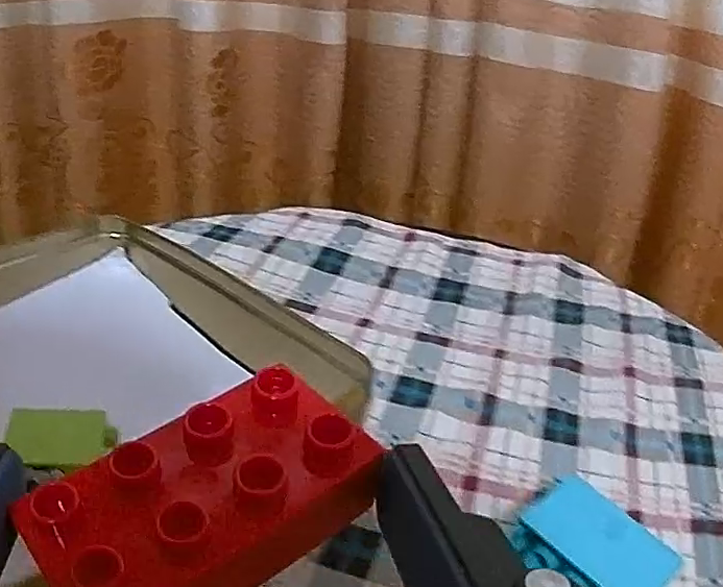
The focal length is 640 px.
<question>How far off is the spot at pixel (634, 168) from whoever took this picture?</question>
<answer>21.5 inches or so.</answer>
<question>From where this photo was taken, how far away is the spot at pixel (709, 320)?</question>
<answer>Roughly 26.5 inches.</answer>
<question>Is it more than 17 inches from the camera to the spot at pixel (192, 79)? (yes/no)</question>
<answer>Yes</answer>
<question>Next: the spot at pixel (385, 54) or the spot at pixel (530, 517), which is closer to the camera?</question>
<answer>It looks like the spot at pixel (530, 517) is nearer.</answer>
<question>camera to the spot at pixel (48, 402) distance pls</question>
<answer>That's 10.4 inches.</answer>
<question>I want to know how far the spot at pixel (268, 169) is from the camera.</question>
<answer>The camera is 27.9 inches from the spot at pixel (268, 169).</answer>
